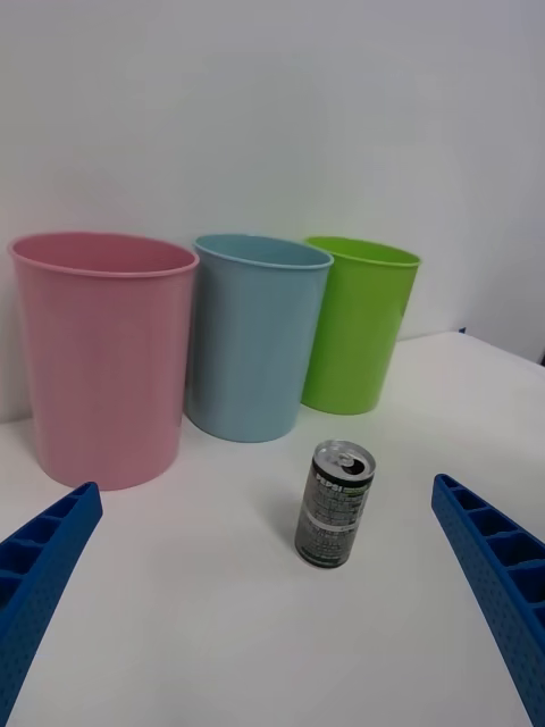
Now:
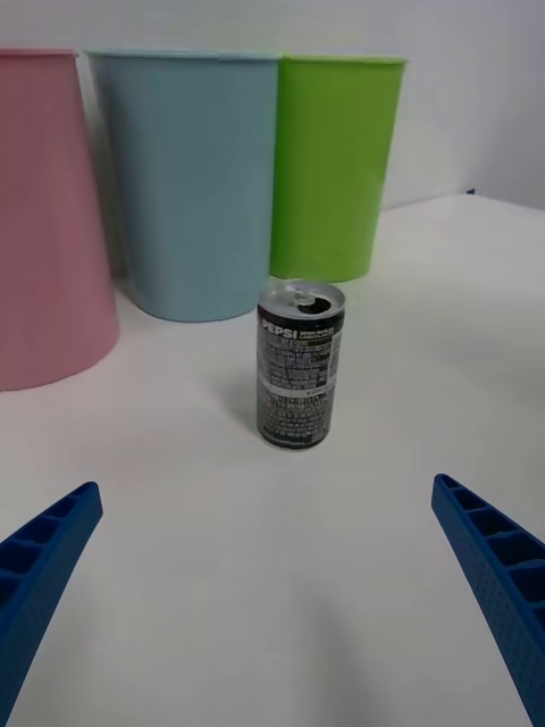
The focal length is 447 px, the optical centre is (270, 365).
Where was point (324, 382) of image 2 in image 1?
[354, 521]
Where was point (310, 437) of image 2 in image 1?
[337, 560]
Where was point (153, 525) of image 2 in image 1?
[223, 622]
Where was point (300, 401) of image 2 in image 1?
[335, 534]
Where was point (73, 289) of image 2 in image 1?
[163, 418]
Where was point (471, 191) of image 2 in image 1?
[463, 330]
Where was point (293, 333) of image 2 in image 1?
[339, 487]
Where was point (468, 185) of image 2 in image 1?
[460, 323]
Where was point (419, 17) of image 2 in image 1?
[429, 208]
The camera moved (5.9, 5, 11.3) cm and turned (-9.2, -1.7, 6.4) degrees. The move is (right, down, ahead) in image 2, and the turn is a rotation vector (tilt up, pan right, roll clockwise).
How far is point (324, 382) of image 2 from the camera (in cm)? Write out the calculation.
Same point in image 1: (354, 521)
Lens distortion: small
With the camera's turn undone = (354, 521) rotated by (9.2, 1.7, -6.4) degrees = (377, 434)
Shift in x = 377 - 324 = 53 px
Pixels from centre = 377 - 270 = 107 px
Depth = (focal length * move right - pixels from centre * move ahead) / shift = (447 * 5.9 - 107 * 11.3) / 53 = (2637.3 - 1209.1) / 53 = 1428.2 / 53 = 26.9 cm
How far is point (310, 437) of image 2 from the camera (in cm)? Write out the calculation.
Same point in image 1: (337, 560)
Lens distortion: small
With the camera's turn undone = (337, 560) rotated by (9.2, 1.7, -6.4) degrees = (363, 472)
Shift in x = 363 - 310 = 53 px
Pixels from centre = 363 - 270 = 93 px
Depth = (focal length * move right - pixels from centre * move ahead) / shift = (447 * 5.9 - 93 * 11.3) / 53 = (2637.3 - 1050.9) / 53 = 1586.4 / 53 = 29.9 cm
